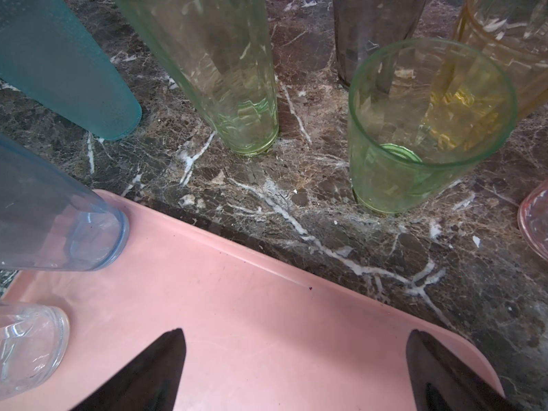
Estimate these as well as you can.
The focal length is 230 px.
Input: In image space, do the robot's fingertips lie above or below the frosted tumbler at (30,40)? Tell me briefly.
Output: In the image, the robot's fingertips are below the frosted tumbler at (30,40).
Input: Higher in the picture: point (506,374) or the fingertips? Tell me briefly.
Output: In the picture, the fingertips appear higher than point (506,374).
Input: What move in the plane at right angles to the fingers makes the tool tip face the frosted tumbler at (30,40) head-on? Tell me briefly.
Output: Adjust 7.5 inches left and 4.6 inches up.
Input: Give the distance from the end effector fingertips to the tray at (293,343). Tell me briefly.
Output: Around 3.5 inches, I'd say.
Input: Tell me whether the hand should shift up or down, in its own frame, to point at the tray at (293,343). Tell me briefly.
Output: Go down.
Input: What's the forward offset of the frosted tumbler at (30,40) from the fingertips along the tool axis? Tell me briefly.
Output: That'd be 5.7 inches.
